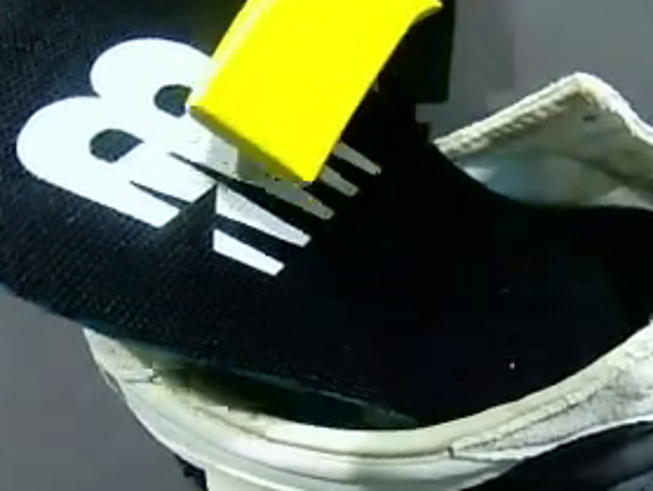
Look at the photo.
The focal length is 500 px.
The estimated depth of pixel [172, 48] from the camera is 0.066 m.
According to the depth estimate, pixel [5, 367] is 0.218 m from the camera.
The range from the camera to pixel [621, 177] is 0.111 m.
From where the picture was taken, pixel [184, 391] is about 0.094 m away.
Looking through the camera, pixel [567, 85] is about 0.096 m away.
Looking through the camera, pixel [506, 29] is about 0.338 m away.
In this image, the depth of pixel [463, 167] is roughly 0.120 m.
